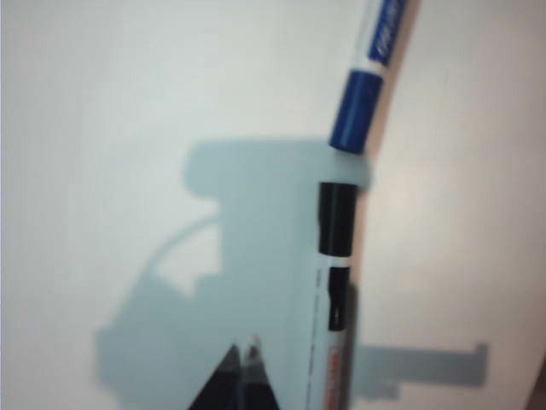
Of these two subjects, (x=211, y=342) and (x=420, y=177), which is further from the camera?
(x=211, y=342)

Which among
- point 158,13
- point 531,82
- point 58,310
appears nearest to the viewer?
point 531,82

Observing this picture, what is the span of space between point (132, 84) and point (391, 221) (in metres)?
0.139

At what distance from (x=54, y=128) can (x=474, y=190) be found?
0.203 m

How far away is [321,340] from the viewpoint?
17.2 centimetres

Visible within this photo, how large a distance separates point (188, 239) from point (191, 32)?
98mm

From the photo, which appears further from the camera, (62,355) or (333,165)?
(62,355)

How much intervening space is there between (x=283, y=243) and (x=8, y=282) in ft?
0.510

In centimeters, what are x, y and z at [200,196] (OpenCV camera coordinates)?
(-3.9, -0.4, 18.9)

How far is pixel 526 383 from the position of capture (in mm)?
169

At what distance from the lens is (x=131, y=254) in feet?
0.651

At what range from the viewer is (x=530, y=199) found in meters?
0.163

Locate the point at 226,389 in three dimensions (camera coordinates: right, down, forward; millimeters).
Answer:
(-11, 38, 80)

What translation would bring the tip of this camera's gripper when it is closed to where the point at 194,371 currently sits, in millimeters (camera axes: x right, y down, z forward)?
(-35, 47, 104)

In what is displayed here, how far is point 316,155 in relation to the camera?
0.177 metres

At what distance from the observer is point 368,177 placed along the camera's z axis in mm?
174

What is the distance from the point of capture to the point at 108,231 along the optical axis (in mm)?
199

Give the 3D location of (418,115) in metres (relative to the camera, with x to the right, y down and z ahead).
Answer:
(0.060, -0.039, 0.167)

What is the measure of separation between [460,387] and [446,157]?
0.103 metres

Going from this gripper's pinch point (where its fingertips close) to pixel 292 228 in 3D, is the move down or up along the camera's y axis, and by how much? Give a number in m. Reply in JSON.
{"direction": "up", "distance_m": 0.027}

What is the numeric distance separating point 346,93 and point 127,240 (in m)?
0.129

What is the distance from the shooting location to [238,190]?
18.5 centimetres

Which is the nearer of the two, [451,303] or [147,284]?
[451,303]

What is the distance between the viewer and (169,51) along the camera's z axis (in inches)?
7.22

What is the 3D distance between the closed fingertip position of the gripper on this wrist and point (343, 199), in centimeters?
9.0

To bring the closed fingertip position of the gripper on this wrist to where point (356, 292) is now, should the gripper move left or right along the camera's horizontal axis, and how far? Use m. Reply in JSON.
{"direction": "right", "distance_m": 0.044}

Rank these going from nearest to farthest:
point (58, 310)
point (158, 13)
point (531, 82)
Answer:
point (531, 82) < point (158, 13) < point (58, 310)
